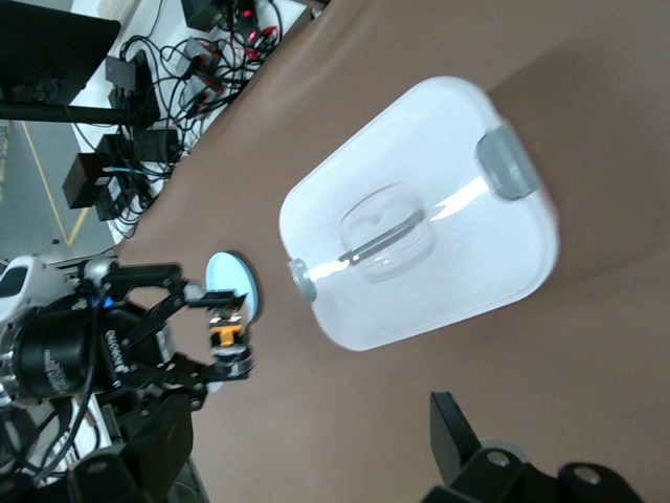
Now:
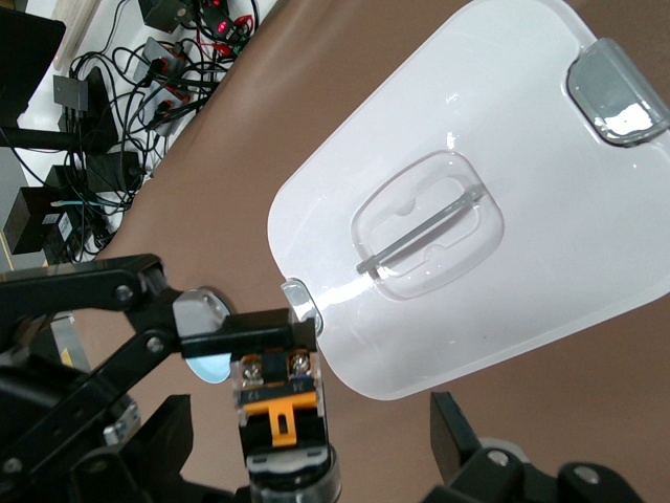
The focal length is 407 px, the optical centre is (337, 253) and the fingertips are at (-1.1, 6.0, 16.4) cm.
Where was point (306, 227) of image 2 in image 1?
[307, 223]
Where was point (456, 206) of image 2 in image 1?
[407, 223]
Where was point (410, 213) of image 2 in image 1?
[378, 223]
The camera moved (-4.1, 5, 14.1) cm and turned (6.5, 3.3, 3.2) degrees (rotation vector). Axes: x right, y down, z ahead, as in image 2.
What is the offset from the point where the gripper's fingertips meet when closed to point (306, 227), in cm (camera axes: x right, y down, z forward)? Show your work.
Match in image 1: (307, 223)
Lens distortion: small
With the camera's turn undone = (307, 223) rotated by (-6.5, -3.3, -3.2) degrees = (283, 272)
Shift in y = 272 - 227 = 45 px
Pixels from centre = 272 - 253 = 19 px
Depth = (focal length × move down - pixels from centre × move ahead) / shift = (407 × 5 - 19 × 14.1) / 45 = (2035 - 267.9) / 45 = 1767.1 / 45 = 39.3 cm
Right of the camera = (x - centre x) × depth / focal length = (306 - 337) × 39.3 / 407 = -3.0 cm
Down from the camera = (y - centre y) × depth / focal length = (227 - 253) × 39.3 / 407 = -2.5 cm
From the fingertips = (right, down, depth) - fingertips = (-3.0, -2.5, 39.3) - (-1.1, 6.0, 16.4) = (-1.9, -8.5, 22.9) cm
Would closing now pinch that exact spot? no
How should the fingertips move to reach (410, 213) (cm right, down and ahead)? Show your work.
Match in image 1: (378, 223)
Lens distortion: small
With the camera's turn undone = (378, 223) rotated by (-6.5, -3.3, -3.2) degrees = (354, 268)
Shift in x = 354 - 410 = -56 px
Pixels from centre = 354 - 337 = 17 px
Depth = (focal length × move right - pixels from centre × move ahead) / shift = (407 × (-4.1) - 17 × 14.1) / (-56) = (-1668.7 - 239.7) / (-56) = -1908.4 / (-56) = 34.1 cm
Right of the camera = (x - centre x) × depth / focal length = (410 - 337) × 34.1 / 407 = 6.1 cm
Down from the camera = (y - centre y) × depth / focal length = (213 - 253) × 34.1 / 407 = -3.4 cm
From the fingertips = (right, down, depth) - fingertips = (6.1, -3.4, 34.1) - (-1.1, 6.0, 16.4) = (7.2, -9.4, 17.7) cm
Would closing now pinch that exact spot? no
